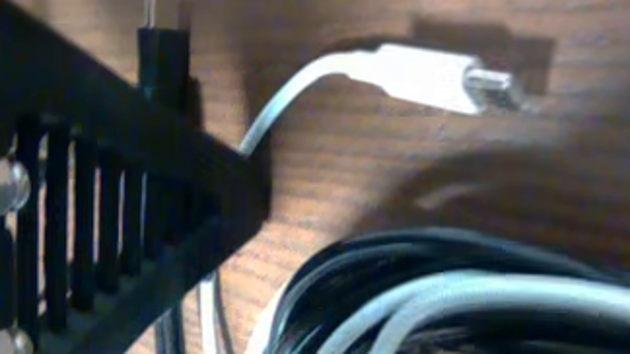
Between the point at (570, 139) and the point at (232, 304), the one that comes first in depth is the point at (570, 139).
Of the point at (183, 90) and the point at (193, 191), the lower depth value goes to the point at (193, 191).
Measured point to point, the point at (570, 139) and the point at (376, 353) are 0.043 meters apart.
